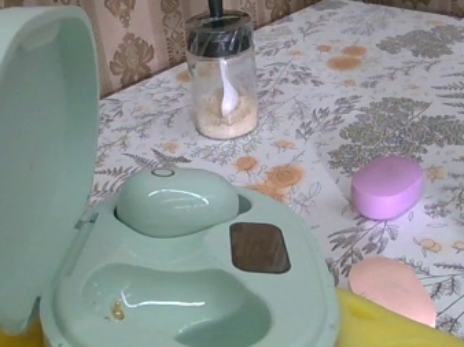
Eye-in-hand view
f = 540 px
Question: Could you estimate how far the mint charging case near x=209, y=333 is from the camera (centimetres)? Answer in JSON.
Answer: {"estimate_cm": 6.7}

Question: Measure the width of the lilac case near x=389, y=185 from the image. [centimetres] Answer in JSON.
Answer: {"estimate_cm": 5.1}

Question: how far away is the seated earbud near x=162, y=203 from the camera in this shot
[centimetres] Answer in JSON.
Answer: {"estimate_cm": 8.6}

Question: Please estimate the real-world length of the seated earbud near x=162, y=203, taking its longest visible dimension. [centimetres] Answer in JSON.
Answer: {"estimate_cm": 2.1}

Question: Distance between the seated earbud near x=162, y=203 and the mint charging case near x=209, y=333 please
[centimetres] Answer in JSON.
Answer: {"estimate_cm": 2.4}

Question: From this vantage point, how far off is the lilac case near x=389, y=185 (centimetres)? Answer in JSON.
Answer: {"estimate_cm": 38.5}

